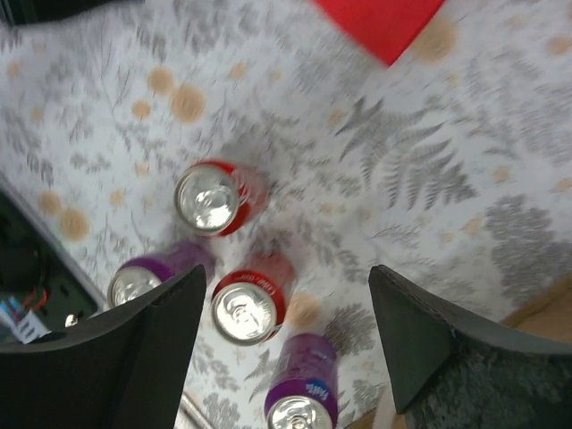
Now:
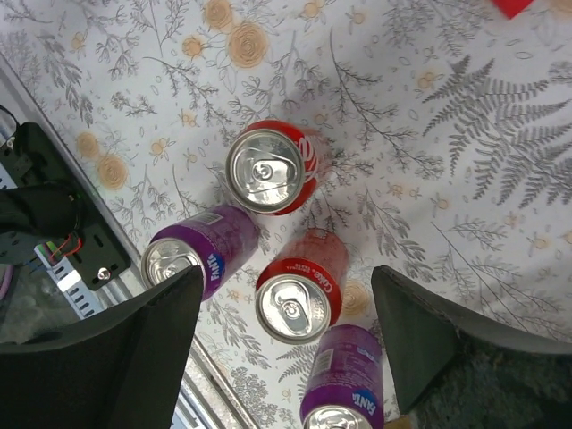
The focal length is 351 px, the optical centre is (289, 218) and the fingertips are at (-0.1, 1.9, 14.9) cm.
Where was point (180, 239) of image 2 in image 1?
[141, 267]
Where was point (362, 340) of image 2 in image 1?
[316, 344]
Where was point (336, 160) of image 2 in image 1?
[273, 190]
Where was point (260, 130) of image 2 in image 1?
[199, 166]
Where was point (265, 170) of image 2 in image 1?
[206, 199]
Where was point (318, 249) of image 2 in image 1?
[263, 264]
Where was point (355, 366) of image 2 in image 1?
[308, 364]
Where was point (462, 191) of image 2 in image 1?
[379, 203]
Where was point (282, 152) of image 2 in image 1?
[219, 182]
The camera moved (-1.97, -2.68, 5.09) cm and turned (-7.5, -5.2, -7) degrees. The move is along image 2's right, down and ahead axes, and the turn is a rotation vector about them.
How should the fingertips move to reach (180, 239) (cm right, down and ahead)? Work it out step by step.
Match in image 1: (141, 267)
Lens distortion: small
With the camera's turn undone = (141, 267) rotated by (7.5, 5.2, 7) degrees = (176, 204)
Disparity in y = 204 - 239 = -35 px
Pixels from centre = 204 - 218 = -14 px
Depth = (focal length * move down - pixels from centre * move ahead) / disparity = (351 * (-2.68) - (-14) * 5.09) / (-35) = (-940.68 - (-71.26)) / (-35) = -869.42 / (-35) = 24.8 cm
Right of the camera = (x - centre x) * depth / focal length = (180 - 289) * 24.8 / 351 = -7.7 cm
Down from the camera = (y - centre y) * depth / focal length = (239 - 218) * 24.8 / 351 = 1.5 cm
Offset = (right, down, depth) - fingertips = (-7.7, 1.5, 24.8) - (-0.1, 1.9, 14.9) = (-7.6, -0.4, 9.9) cm
Would the fingertips close on that exact spot? no
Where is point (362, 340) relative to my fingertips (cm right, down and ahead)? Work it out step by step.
Match in image 1: (316, 344)
Lens distortion: small
With the camera's turn undone = (316, 344) rotated by (7.5, 5.2, 7) degrees = (334, 299)
Disparity in y = 299 - 340 = -41 px
Pixels from centre = 299 - 218 = 81 px
Depth = (focal length * move down - pixels from centre * move ahead) / disparity = (351 * (-2.68) - 81 * 5.09) / (-41) = (-940.68 - 412.29) / (-41) = -1352.97 / (-41) = 33.0 cm
Right of the camera = (x - centre x) * depth / focal length = (362 - 289) * 33.0 / 351 = 6.9 cm
Down from the camera = (y - centre y) * depth / focal length = (340 - 218) * 33.0 / 351 = 11.5 cm
Offset = (right, down, depth) - fingertips = (6.9, 11.5, 33.0) - (-0.1, 1.9, 14.9) = (7.0, 9.6, 18.1) cm
Would the fingertips close on that exact spot? no
